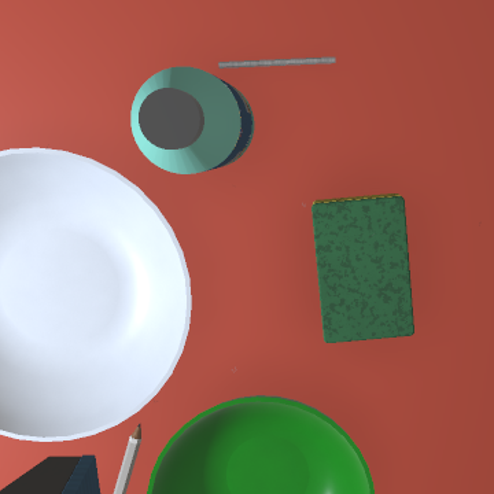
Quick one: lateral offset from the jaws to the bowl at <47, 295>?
8.1 inches left

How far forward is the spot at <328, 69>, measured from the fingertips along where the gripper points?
16.0 inches

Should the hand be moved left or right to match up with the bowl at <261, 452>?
left

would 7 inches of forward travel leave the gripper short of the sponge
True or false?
true

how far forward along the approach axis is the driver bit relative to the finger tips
15.9 inches

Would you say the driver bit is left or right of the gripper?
left

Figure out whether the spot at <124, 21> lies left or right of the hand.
left

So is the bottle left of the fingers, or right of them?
left

